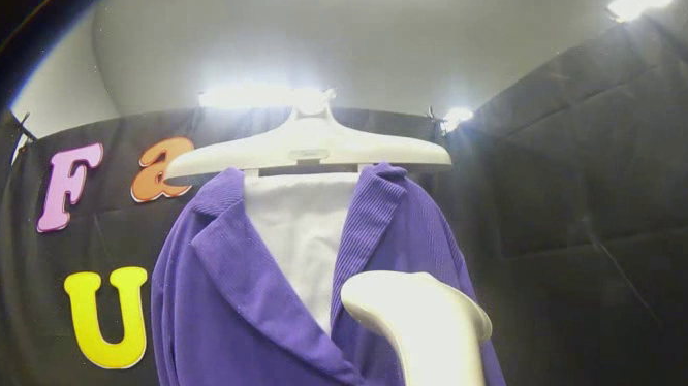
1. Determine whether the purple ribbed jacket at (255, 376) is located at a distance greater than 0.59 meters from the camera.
no
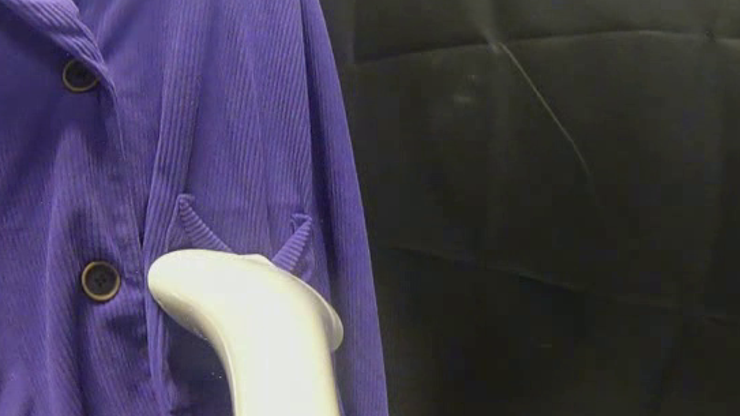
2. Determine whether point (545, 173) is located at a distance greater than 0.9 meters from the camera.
no
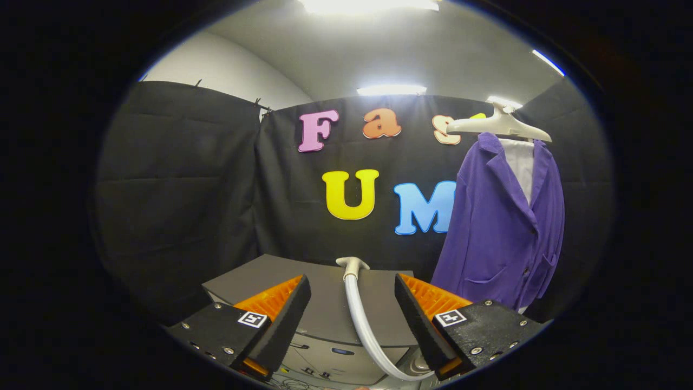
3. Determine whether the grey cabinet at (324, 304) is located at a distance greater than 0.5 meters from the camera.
no
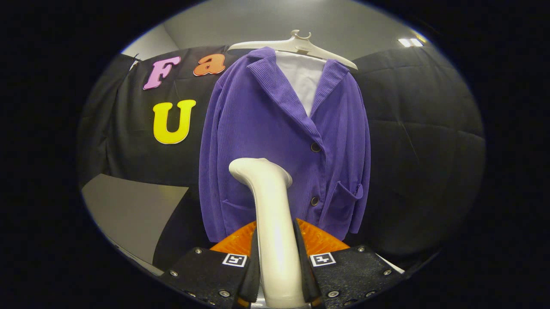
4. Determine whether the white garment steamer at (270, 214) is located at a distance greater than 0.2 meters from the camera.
no
